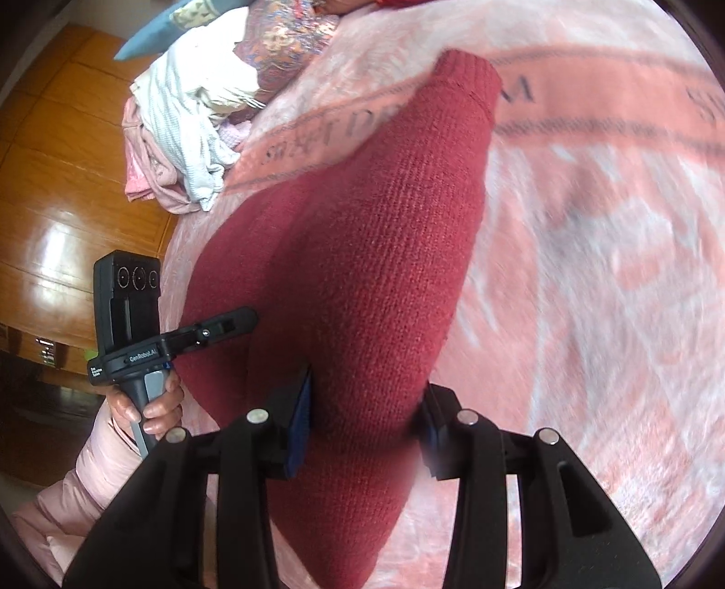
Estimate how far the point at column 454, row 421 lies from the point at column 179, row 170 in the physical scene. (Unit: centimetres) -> 79.0 cm
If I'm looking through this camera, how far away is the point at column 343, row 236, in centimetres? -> 11.8 cm
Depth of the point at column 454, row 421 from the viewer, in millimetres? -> 77 mm
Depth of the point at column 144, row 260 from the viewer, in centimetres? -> 20.6 cm
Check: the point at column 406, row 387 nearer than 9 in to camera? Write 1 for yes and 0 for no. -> 1
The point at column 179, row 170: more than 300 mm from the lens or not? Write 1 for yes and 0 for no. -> 1
